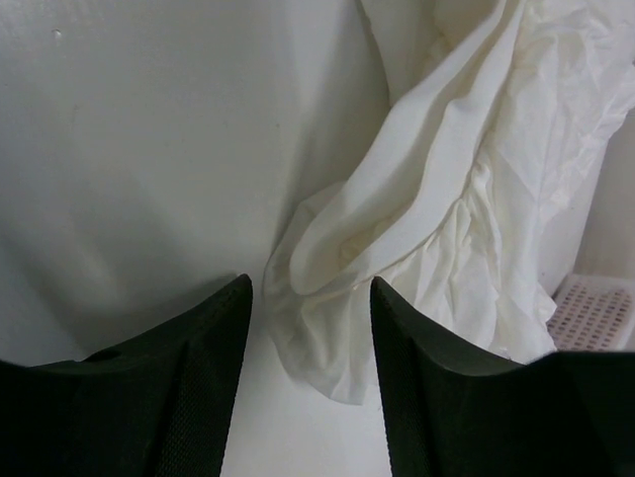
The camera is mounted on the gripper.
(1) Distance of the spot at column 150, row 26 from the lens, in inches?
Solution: It's about 4.1 inches away.
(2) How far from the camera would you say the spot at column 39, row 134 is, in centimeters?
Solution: I'd say 9.6 centimeters.
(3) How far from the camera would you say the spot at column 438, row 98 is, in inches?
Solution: Maybe 5.6 inches.
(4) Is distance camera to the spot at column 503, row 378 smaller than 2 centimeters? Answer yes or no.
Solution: No.
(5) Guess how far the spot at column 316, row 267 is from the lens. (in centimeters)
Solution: That's 15.8 centimeters.
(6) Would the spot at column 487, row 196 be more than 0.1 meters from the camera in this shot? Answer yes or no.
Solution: Yes.
